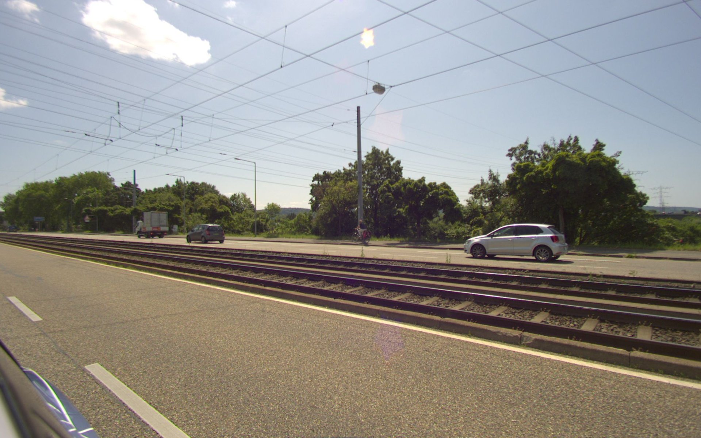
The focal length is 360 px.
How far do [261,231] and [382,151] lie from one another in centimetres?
1936

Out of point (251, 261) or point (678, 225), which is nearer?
point (251, 261)

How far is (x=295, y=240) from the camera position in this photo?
34.3 metres

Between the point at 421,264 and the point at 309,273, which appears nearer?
the point at 309,273

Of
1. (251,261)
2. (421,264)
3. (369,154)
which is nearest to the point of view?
(421,264)

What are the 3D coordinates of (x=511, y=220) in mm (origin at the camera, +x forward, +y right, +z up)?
(23608, 10801, -169)

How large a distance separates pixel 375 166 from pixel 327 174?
630 centimetres

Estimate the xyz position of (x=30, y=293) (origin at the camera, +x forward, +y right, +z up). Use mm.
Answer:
(8116, -7012, -1633)

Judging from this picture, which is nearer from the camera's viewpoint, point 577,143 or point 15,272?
point 15,272

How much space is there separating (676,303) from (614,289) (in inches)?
67.2

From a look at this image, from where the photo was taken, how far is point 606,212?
2560cm

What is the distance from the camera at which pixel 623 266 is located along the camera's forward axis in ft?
38.0

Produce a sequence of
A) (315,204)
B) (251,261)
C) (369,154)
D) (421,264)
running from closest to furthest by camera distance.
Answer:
(421,264) < (251,261) < (369,154) < (315,204)

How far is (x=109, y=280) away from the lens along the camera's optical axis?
9.72 meters

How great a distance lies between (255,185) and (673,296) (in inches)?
1529

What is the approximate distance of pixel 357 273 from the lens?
33.0 feet

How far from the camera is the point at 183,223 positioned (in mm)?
53328

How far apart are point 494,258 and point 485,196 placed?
41.0ft

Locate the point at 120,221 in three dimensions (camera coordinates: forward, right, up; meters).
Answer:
(69.24, -42.72, -0.72)

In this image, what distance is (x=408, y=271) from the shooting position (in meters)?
11.4

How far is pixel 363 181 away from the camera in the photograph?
33.6 m

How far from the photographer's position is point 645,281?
27.0 feet

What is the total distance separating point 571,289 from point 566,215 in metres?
17.0
